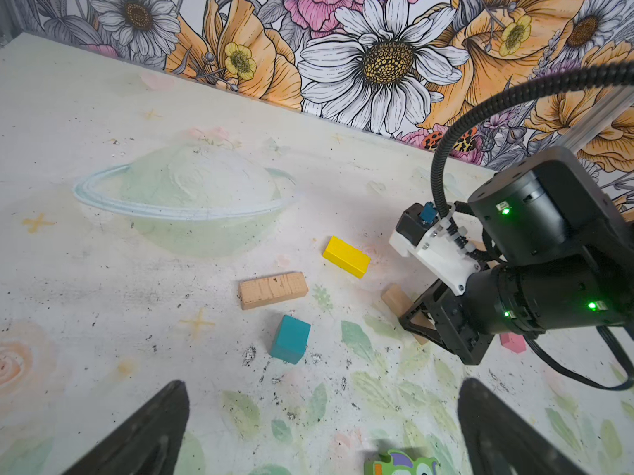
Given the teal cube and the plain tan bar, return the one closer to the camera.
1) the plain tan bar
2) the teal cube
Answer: 2
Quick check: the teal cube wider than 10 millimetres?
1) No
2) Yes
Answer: 2
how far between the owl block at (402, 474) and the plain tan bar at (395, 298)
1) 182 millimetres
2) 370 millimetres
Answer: 1
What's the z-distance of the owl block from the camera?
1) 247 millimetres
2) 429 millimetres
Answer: 1
